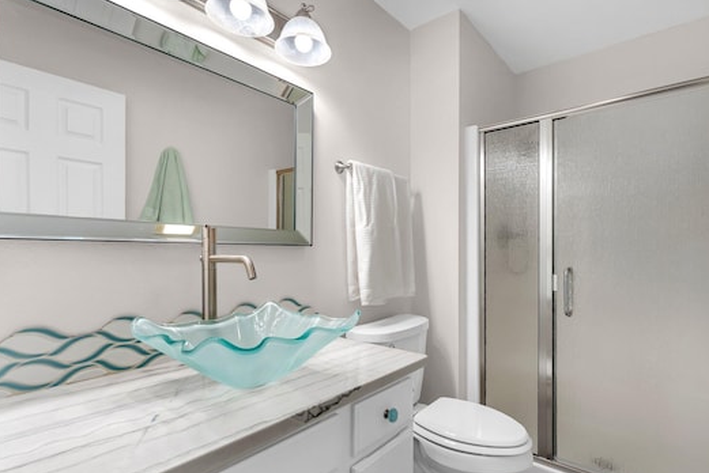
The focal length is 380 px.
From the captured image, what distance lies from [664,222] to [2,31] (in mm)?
2100

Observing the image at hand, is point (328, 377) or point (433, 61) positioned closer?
point (328, 377)

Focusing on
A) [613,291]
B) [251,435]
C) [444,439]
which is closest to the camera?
[251,435]

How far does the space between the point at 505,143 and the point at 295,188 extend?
3.74 feet

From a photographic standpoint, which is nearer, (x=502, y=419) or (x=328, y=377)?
(x=328, y=377)

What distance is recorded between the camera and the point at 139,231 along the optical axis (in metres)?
1.02

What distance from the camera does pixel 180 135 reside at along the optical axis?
3.71ft

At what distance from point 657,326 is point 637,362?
0.57 feet

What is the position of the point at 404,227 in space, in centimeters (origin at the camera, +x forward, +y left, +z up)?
(182, -25, 4)

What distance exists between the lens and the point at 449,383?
1889 millimetres

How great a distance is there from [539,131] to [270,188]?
130 centimetres

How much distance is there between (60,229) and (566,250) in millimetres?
1809

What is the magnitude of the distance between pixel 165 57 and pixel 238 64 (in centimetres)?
22

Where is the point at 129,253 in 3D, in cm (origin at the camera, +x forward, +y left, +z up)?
(102, 57, -5)

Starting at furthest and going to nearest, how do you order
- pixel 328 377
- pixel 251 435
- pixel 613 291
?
pixel 613 291 → pixel 328 377 → pixel 251 435

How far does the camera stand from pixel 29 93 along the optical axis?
2.91 feet

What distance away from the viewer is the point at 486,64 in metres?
2.18

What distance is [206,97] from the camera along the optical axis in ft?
3.94

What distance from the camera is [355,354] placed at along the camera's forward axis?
1.07 meters

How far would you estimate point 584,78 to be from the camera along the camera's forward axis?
7.50 ft

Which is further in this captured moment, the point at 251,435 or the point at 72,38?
the point at 72,38

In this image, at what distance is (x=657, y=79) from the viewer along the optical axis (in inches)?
80.2

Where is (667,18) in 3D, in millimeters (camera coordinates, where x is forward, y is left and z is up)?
(1926, -1662, 1152)
